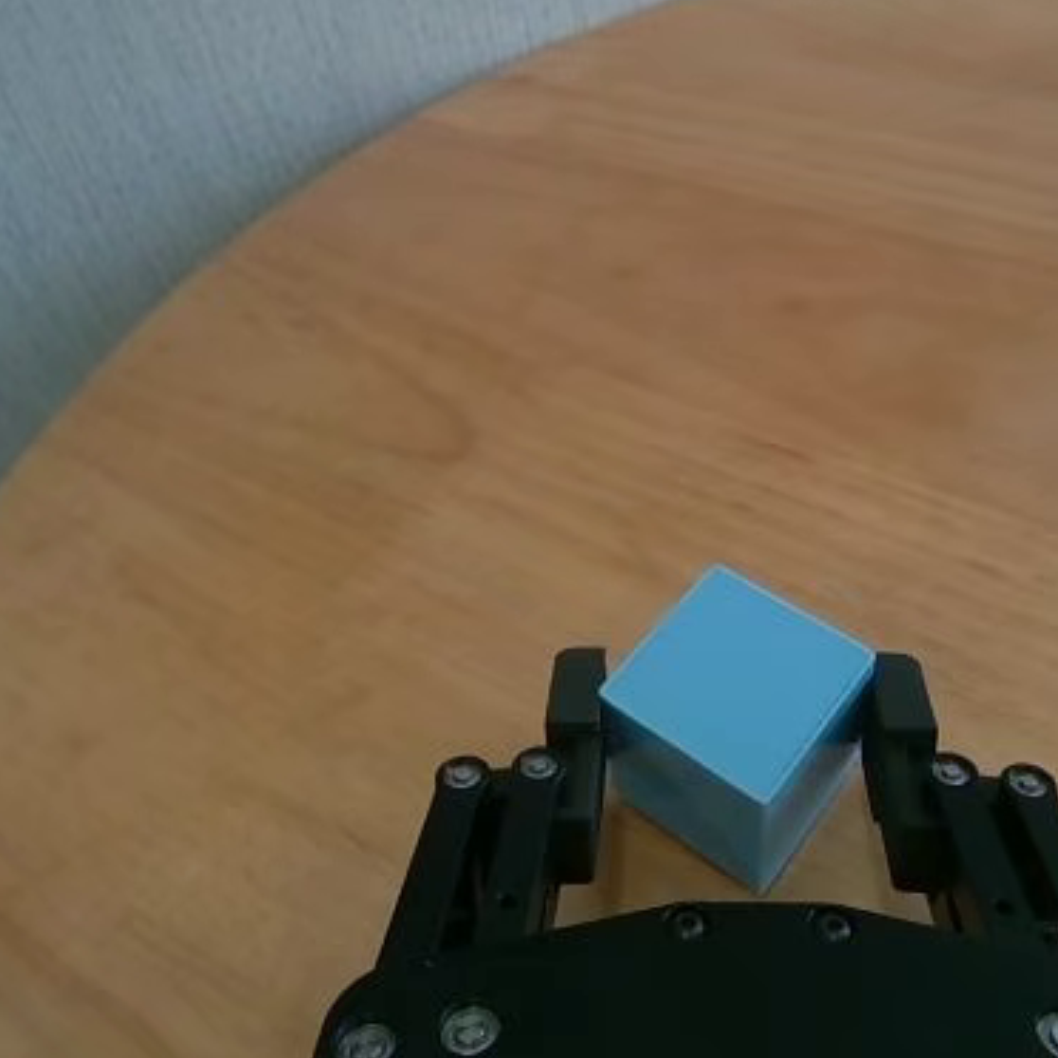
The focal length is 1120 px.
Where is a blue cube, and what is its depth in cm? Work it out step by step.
Pixel: (732, 703)
Edges: (662, 825), (804, 612)
Span in the image = sqrt((804 - 662)^2 + (825 - 612)^2) = 256 px
True span: about 4.1 cm
Depth = focal length * true span / span in the image = 1120 * 4.1 / 256 = 17.9 cm
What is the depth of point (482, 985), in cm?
10.0
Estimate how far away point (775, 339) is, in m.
0.264
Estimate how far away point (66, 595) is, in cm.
22.9
